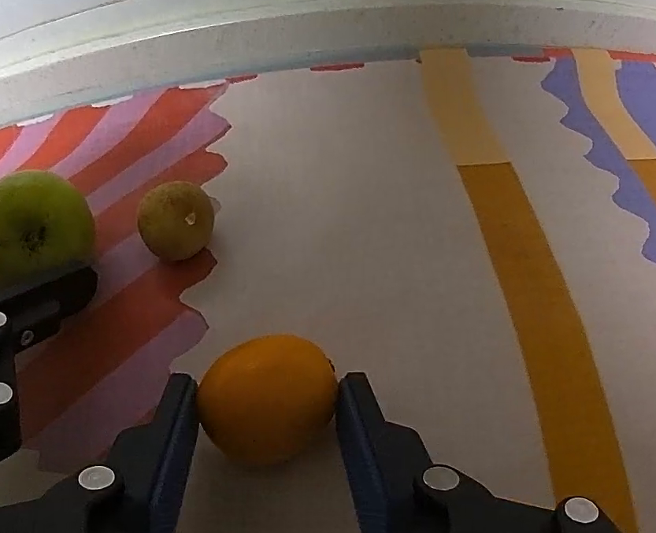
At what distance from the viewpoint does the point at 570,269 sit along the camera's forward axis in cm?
15.6

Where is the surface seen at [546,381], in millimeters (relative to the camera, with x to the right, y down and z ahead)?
(66, 34, 131)

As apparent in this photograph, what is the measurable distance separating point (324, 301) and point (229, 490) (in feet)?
0.216

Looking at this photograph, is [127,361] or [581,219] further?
[581,219]

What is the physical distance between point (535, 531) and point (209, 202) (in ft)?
0.460

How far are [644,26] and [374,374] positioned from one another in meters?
0.249

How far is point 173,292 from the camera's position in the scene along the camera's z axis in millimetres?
161

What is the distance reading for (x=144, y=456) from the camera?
78 mm

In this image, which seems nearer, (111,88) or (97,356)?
(97,356)

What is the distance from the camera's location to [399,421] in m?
0.128

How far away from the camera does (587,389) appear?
0.127 m

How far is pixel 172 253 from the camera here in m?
0.162

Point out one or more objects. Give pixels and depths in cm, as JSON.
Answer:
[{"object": "orange", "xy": [268, 397], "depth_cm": 10.3}, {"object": "counter", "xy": [339, 203], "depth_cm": 18.3}]

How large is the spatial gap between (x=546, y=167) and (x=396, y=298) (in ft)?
0.313

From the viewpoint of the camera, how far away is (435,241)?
0.168 m

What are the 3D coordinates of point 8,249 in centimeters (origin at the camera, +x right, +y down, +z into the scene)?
(-10.3, -0.5, 13.3)

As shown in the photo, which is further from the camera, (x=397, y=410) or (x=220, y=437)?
(x=397, y=410)

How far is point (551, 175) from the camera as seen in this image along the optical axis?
0.186 meters
